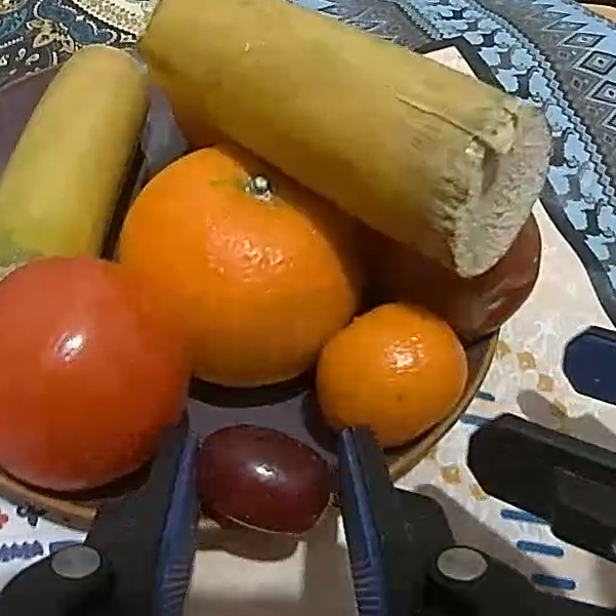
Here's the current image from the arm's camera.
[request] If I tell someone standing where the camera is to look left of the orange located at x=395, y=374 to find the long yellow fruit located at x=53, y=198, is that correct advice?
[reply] yes
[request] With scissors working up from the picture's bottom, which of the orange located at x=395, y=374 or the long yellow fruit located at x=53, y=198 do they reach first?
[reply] the orange
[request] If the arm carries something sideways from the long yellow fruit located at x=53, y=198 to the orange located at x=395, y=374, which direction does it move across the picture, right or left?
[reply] right
